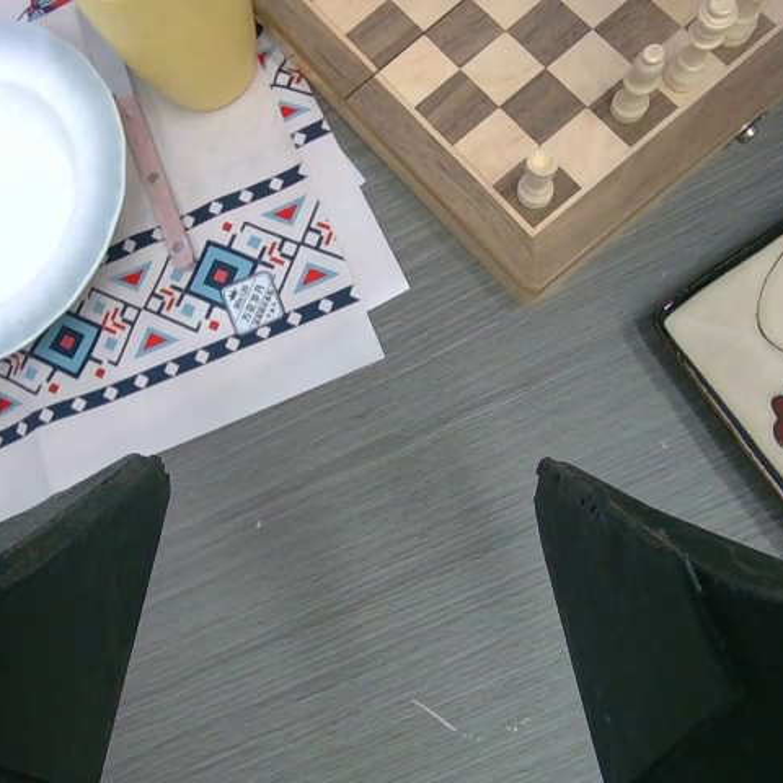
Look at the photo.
Q1. Would a rightward swipe starting at the pale pawn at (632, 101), as seen by the camera, head toward the yellow cup?
A1. no

Q2. Which way does the pale pawn slide in the picture if it's pulled away from the yellow cup, left or right?
A2. right

